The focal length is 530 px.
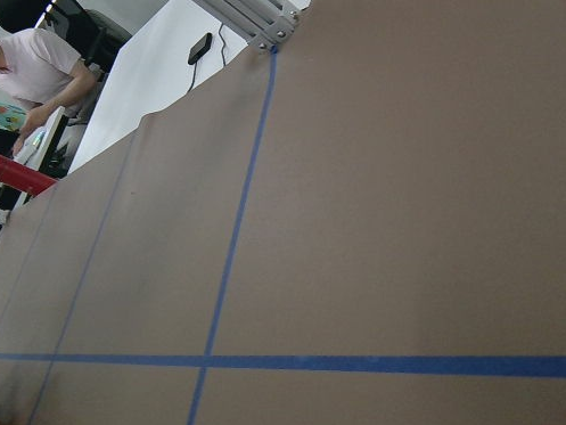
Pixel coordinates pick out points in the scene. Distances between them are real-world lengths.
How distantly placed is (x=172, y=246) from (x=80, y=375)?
0.17 metres

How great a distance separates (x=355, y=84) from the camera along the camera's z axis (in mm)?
446

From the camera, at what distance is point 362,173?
1.293ft

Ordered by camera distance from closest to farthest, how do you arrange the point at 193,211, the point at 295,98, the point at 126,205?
the point at 295,98 < the point at 193,211 < the point at 126,205

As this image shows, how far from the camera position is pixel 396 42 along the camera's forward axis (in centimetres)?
43.1

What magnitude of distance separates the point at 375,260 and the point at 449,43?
17.3 cm

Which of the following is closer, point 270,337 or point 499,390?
point 499,390

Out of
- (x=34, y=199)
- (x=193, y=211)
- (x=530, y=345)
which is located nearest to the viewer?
(x=530, y=345)

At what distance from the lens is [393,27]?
1.449 ft

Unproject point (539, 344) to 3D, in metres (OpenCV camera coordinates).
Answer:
(0.124, 0.064, 0.257)

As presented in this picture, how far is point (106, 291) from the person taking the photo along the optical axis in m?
0.61

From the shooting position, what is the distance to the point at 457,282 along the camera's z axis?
0.30 meters

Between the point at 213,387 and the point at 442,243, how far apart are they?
21.0 centimetres

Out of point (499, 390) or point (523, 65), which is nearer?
point (499, 390)

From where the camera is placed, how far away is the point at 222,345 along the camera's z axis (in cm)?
42.3

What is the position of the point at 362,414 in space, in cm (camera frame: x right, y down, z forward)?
(4.6, 11.7, 30.8)

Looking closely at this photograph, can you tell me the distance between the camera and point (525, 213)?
290 mm

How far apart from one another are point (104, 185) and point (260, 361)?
1.575ft

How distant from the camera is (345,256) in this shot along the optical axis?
37.1 cm

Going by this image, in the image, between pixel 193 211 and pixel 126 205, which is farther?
pixel 126 205

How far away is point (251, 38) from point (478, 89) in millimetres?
319

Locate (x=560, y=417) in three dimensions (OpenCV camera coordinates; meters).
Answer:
(0.124, 0.091, 0.237)

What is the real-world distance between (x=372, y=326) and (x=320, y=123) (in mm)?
197
